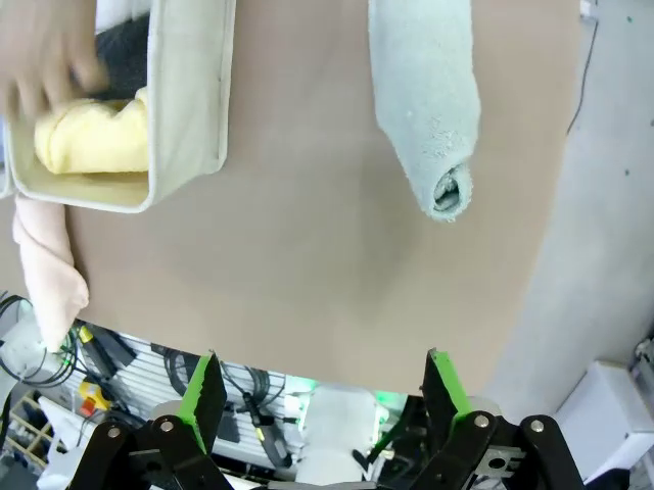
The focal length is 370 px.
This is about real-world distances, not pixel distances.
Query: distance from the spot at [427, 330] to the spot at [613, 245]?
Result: 1314 mm
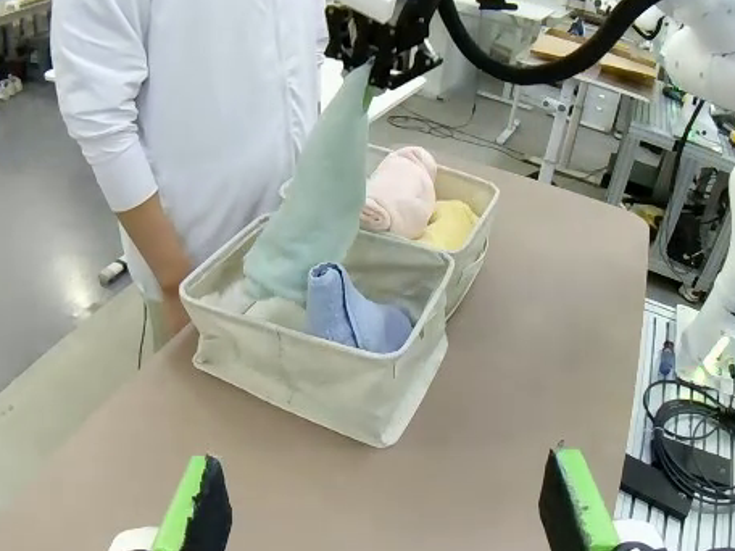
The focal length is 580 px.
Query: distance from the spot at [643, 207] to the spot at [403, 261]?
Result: 2500 mm
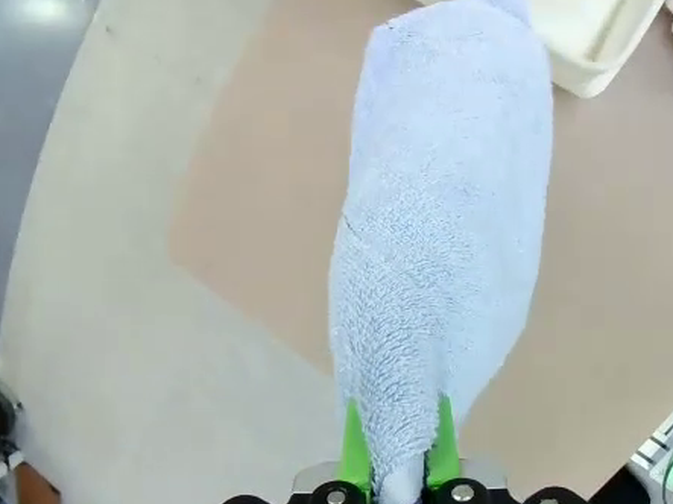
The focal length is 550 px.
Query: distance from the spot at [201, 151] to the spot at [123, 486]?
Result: 1944 mm
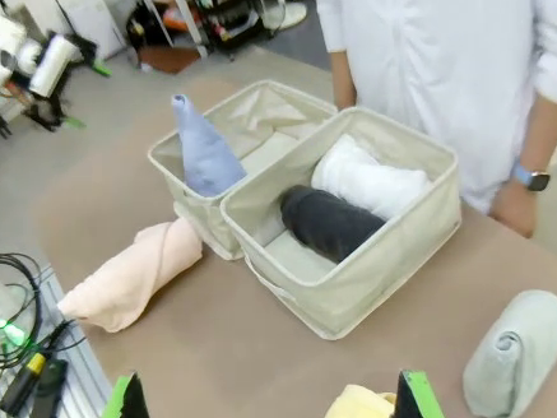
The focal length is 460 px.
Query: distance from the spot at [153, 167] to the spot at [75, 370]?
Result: 464 mm
